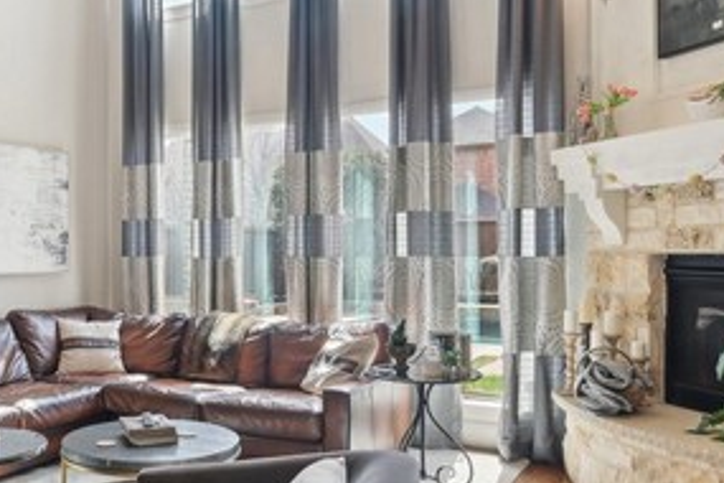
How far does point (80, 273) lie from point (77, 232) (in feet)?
1.03

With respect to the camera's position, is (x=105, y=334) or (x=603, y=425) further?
(x=105, y=334)

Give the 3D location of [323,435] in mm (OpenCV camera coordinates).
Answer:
(-209, 964, 4088)

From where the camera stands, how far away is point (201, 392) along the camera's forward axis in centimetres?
445

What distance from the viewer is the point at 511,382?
4985mm

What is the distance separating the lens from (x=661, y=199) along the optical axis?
442 centimetres

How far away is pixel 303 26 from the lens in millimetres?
5413

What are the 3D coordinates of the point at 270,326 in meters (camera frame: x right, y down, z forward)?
(-0.58, 0.53, 5.04)

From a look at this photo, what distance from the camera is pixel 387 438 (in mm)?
4573

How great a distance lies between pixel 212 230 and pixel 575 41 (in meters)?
2.54

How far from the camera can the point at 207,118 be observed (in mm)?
5637

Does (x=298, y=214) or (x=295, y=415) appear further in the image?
(x=298, y=214)

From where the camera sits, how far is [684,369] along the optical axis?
444 cm

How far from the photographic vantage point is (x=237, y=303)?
561 cm

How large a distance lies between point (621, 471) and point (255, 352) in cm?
206

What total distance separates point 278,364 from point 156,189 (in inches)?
70.0

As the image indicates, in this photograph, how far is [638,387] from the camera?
4230 mm

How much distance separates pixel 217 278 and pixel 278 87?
1394mm

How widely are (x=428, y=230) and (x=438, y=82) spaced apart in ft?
2.93

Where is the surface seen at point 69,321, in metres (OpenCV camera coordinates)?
(-1.95, 0.54, 5.17)

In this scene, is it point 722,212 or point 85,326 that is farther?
point 85,326
